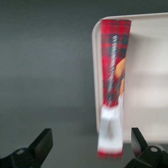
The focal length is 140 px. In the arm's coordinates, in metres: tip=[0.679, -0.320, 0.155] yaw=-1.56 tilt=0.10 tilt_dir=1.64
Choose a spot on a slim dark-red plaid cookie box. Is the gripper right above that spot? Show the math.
Slim dark-red plaid cookie box: at (113, 87)
Going straight down, the gripper lands at: (101, 98)
Error right in the image ≈ 0.027 m
Error up in the image ≈ 0.044 m
Image right, in the arm's axes = (cos(yaw), sin(yaw)) = (cos(-1.56), sin(-1.56)) = (0.011, -1.000)
Image up, in the arm's axes = (-sin(yaw), cos(yaw)) = (1.000, 0.011)
Move = error right * image right + error up * image up = 0.027 * (0.011, -1.000) + 0.044 * (1.000, 0.011) = (0.044, -0.027) m
Target = tip + move = (0.679, -0.320) + (0.044, -0.027) = (0.723, -0.347) m
Distance to move = sqrt(0.044^2 + (-0.027)^2) = 0.052 m
Lined up (within 0.02 m)? 0.052 >= 0.02, so no
